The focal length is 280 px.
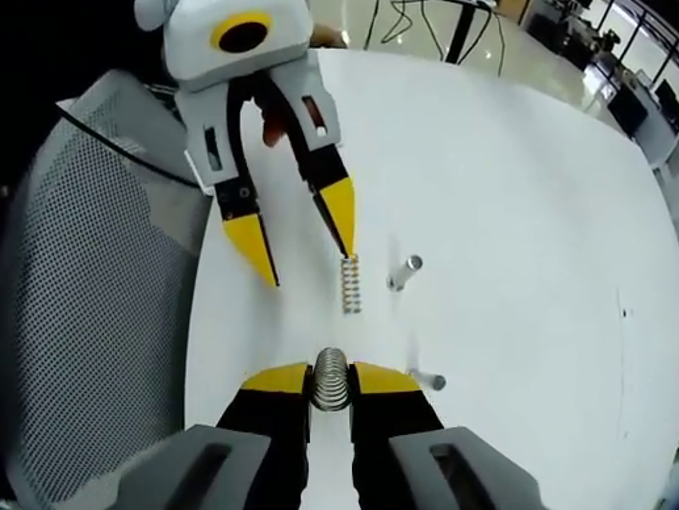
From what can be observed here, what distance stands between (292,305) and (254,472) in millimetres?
196

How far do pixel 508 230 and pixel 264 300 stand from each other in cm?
27.6

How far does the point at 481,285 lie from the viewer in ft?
0.839

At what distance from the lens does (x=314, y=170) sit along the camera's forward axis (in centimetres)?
15.3

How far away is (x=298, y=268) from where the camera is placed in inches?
9.87

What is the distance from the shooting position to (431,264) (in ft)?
0.854

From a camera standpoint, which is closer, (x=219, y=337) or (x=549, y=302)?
(x=219, y=337)

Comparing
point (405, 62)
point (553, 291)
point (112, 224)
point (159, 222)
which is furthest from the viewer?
point (405, 62)

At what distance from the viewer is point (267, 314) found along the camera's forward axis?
23.3 cm

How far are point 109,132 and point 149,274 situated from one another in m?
0.139

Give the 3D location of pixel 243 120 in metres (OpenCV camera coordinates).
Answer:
(-0.124, -0.176, 0.320)

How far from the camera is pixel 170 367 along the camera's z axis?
0.232 meters

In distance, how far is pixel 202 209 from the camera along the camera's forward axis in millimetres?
282

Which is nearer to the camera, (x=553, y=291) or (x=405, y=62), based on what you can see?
(x=553, y=291)

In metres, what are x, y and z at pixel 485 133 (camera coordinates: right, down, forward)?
(0.218, -0.176, 0.343)

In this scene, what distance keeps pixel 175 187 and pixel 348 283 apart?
0.201 m

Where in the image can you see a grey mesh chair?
(88, 314)

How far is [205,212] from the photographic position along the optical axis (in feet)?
0.933
